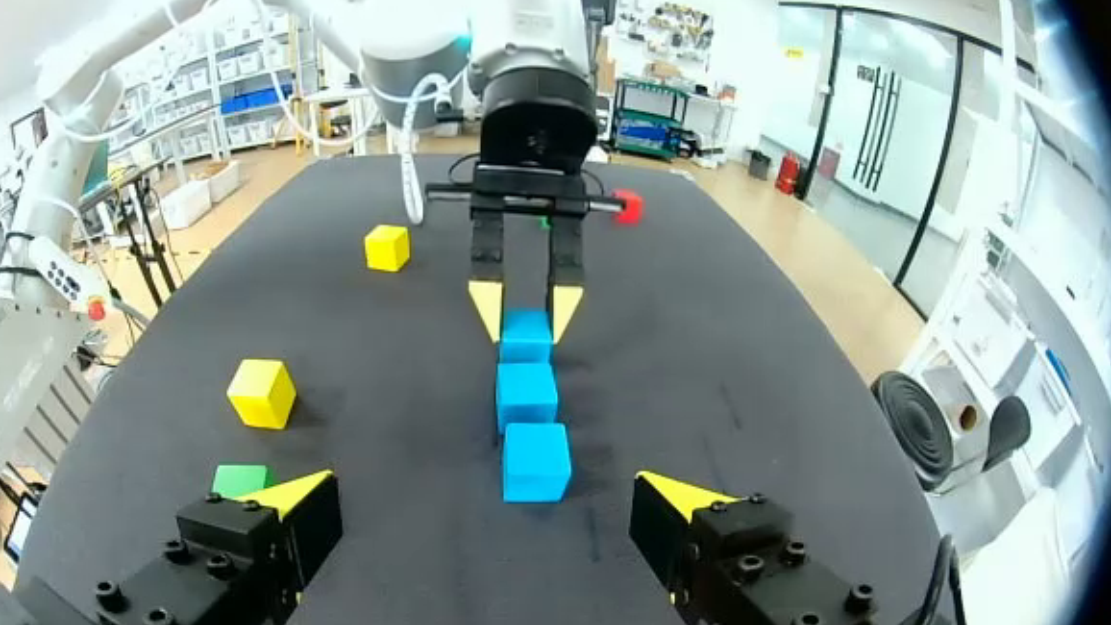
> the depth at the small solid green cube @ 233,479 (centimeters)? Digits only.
15.5
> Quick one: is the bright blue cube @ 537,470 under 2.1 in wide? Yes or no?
Yes
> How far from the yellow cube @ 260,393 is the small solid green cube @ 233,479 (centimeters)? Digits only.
5.8
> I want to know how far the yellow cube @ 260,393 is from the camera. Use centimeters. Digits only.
19.9
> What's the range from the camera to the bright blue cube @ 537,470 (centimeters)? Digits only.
18.0
